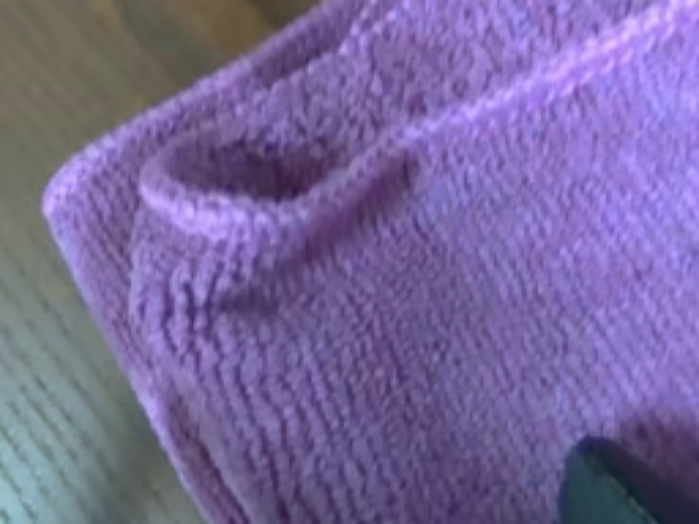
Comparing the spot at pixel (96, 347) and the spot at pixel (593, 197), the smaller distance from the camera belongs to the spot at pixel (593, 197).
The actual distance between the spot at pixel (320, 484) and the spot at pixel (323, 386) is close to 1 centimetre.
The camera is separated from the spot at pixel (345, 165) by 12 centimetres.
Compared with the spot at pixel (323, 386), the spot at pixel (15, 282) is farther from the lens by 4 centimetres.
